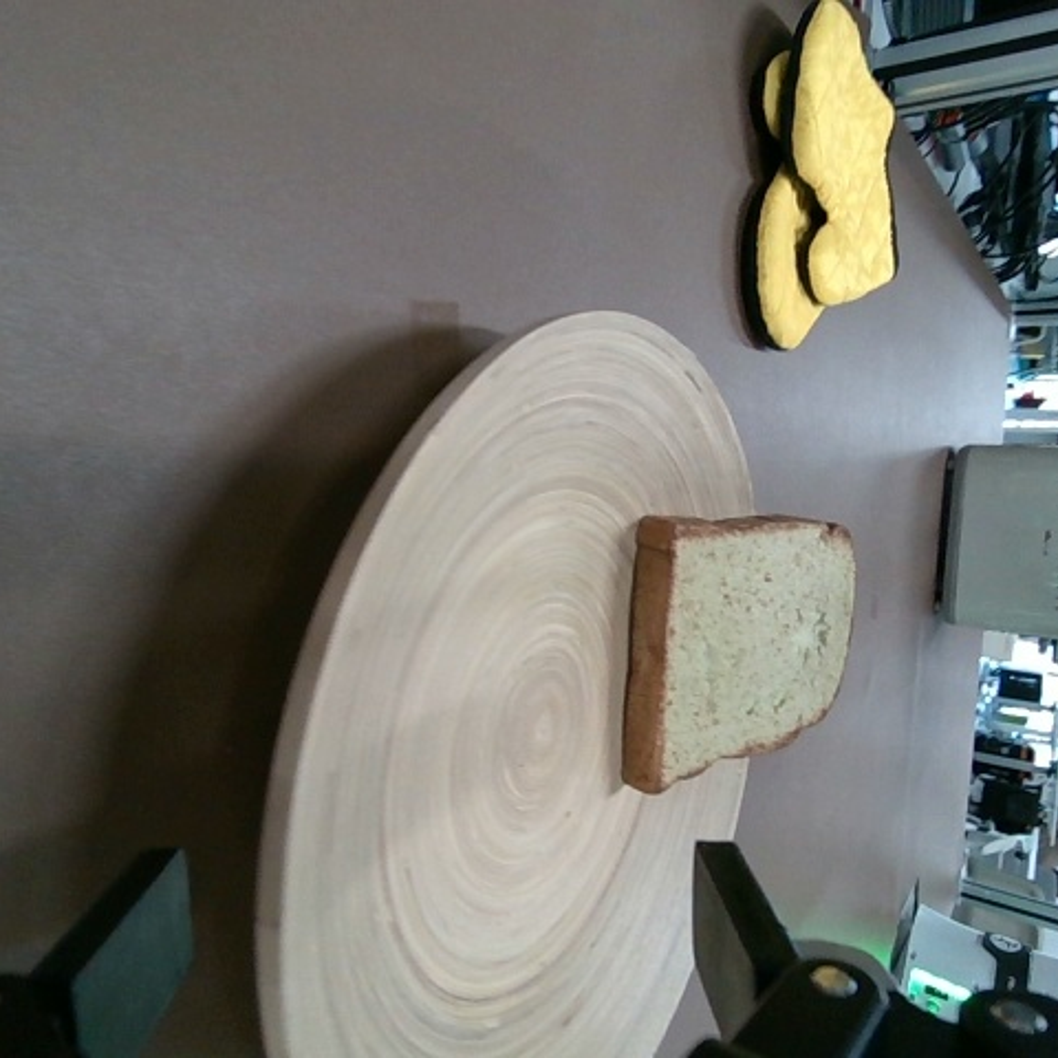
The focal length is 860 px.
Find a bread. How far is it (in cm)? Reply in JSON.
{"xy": [743, 600], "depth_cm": 37.5}
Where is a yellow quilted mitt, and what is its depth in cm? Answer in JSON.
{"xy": [836, 115], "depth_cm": 49.1}
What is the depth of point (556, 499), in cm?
30.2
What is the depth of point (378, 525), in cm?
19.4
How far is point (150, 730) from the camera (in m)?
0.201
